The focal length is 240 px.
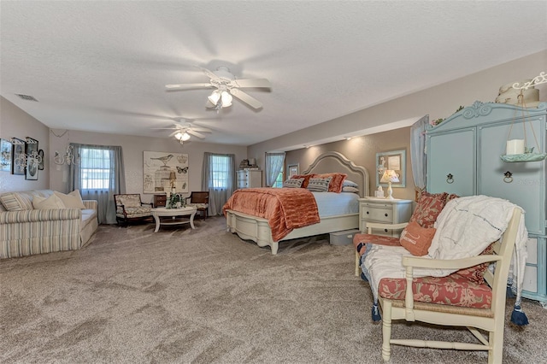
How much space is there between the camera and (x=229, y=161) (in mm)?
8258

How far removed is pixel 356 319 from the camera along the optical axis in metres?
1.97

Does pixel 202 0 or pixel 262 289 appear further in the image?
pixel 262 289

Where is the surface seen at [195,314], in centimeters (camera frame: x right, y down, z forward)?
(-66, 111, 202)

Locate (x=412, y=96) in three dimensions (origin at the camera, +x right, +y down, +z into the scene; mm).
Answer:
(2047, -1253, 3549)

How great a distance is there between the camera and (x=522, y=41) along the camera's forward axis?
7.40ft

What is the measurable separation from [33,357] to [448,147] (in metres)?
3.89

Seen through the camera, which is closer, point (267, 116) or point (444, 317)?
point (444, 317)

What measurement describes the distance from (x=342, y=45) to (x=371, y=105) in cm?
207

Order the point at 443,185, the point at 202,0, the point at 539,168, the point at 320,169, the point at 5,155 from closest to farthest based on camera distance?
the point at 202,0, the point at 539,168, the point at 443,185, the point at 5,155, the point at 320,169

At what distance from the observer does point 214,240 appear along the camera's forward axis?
14.8 feet

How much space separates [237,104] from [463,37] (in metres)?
3.02

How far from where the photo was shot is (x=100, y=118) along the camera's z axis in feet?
16.2

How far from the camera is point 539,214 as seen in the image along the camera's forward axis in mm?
2072

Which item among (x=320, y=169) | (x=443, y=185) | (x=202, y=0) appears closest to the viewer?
(x=202, y=0)

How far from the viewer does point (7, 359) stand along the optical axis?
1.50m

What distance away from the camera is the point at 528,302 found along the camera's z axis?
2.24m

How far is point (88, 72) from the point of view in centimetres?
287

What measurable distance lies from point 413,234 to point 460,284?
66 cm

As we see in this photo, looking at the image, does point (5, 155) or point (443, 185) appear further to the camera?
point (5, 155)

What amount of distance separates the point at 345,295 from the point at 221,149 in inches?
262

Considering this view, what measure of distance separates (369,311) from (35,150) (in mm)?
6670

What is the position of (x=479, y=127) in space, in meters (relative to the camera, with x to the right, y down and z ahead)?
(2.04, -0.54, 2.38)
